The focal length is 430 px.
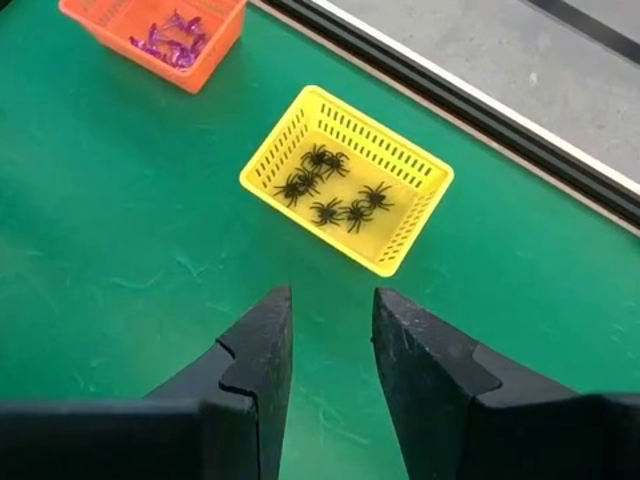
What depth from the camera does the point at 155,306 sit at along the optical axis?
39.5 cm

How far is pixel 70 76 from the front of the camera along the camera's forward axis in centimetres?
44.6

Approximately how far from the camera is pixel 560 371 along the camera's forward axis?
40.0 centimetres

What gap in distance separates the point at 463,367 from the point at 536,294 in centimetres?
39.3

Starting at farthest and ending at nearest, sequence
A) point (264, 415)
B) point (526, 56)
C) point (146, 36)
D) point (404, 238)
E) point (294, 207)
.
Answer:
point (526, 56)
point (146, 36)
point (294, 207)
point (404, 238)
point (264, 415)

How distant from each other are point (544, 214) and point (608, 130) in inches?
46.89

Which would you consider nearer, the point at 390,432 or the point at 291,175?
the point at 390,432

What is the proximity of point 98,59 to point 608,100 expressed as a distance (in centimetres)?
150.2

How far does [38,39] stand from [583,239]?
0.601 meters

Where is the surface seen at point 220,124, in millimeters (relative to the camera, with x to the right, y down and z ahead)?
(-102, -117, 440)

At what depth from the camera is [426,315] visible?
0.291 feet

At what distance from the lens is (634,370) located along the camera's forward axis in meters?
0.404

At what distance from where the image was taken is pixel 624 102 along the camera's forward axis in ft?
4.584

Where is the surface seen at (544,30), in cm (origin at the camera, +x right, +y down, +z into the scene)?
(73.7, -69.0, 144.7)

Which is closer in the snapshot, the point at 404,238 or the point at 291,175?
the point at 404,238

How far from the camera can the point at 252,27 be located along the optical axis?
0.468 metres

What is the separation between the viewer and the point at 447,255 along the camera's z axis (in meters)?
0.420

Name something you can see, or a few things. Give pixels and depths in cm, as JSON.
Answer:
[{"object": "yellow basket", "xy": [347, 176], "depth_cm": 42.6}]
